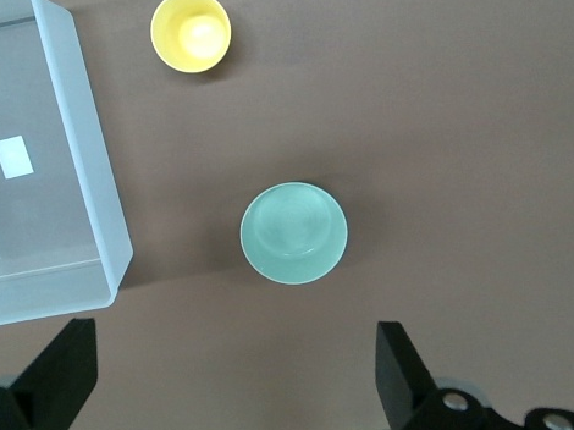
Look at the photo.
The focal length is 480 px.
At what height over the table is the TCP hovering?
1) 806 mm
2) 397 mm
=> 2) 397 mm
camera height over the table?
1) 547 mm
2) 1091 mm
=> 1) 547 mm
